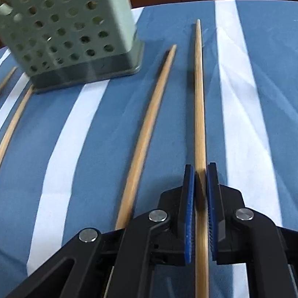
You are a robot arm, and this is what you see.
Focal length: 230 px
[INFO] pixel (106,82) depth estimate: 206 mm
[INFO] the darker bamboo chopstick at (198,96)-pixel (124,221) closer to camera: pixel (124,221)
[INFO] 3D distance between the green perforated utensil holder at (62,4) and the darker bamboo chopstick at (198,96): 133 mm
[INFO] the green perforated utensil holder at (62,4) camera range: 144 mm
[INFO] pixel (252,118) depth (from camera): 143 mm
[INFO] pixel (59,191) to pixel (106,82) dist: 109 mm
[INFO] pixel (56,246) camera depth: 133 mm
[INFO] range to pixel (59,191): 155 mm
